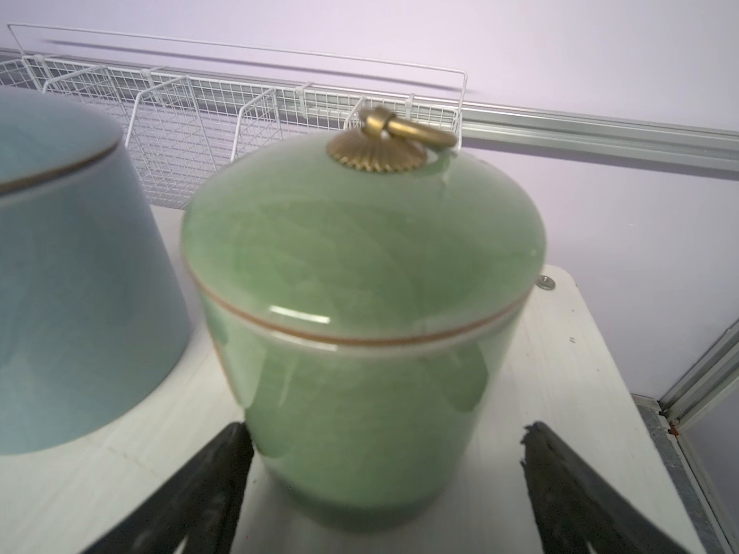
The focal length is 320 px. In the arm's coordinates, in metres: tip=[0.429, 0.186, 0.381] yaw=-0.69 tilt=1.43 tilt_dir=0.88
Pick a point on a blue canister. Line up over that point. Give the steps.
Blue canister: pixel (26, 306)
Spot straight below the gripper: (381, 478)
Offset right in the picture: about -0.098 m
Offset up in the picture: about 0.013 m
Picture right, in the arm's axes = (cos(yaw), sin(yaw)) = (cos(-0.69), sin(-0.69)) = (0.771, -0.637)
Picture up, in the arm's axes = (-sin(yaw), cos(yaw)) = (0.637, 0.771)
Move = offset right * picture right + offset up * picture up = -0.098 * (0.771, -0.637) + 0.013 * (0.637, 0.771) = (-0.067, 0.072) m
Target = tip + move = (0.429, 0.186) + (-0.067, 0.072) = (0.362, 0.258) m
Length of the move = sqrt((-0.067)^2 + 0.072^2) = 0.098 m
Lined up already (within 0.02 m)? 0.098 >= 0.02, so no
